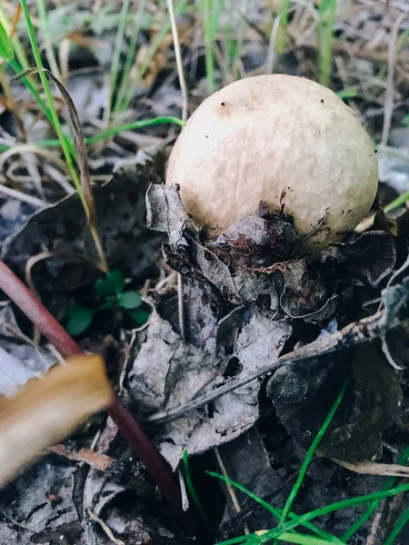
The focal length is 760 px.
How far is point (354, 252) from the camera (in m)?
0.181
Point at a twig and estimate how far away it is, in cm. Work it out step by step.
Pixel: (296, 355)
Opposite edges: (149, 421), (407, 297)
Apparent size = sqrt((407 - 149)^2 + (421 - 297)^2) = 286 px
Physical size: about 5.9 cm
Distance from the camera = focal length * physical size / apparent size = 760 * 5.9 / 286 = 15.7 cm
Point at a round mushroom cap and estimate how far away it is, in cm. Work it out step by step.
Pixel: (275, 158)
Opposite edges: (175, 143), (377, 173)
Apparent size = sqrt((377 - 175)^2 + (173 - 143)^2) = 204 px
Physical size: about 4.6 cm
Distance from the camera = focal length * physical size / apparent size = 760 * 4.6 / 204 = 17.1 cm
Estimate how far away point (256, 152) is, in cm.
16.7
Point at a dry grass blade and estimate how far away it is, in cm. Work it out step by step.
Pixel: (80, 159)
Opposite edges: (45, 68), (105, 270)
Apparent size = sqrt((105 - 45)^2 + (270 - 68)^2) = 211 px
Physical size: about 5.4 cm
Distance from the camera = focal length * physical size / apparent size = 760 * 5.4 / 211 = 19.5 cm
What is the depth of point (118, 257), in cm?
22.1
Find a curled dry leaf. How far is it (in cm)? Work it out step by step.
Pixel: (244, 260)
Opposite edges: (148, 213), (334, 302)
Apparent size = sqrt((334 - 148)^2 + (302 - 213)^2) = 206 px
Physical size: about 4.7 cm
Distance from the camera = focal length * physical size / apparent size = 760 * 4.7 / 206 = 17.3 cm
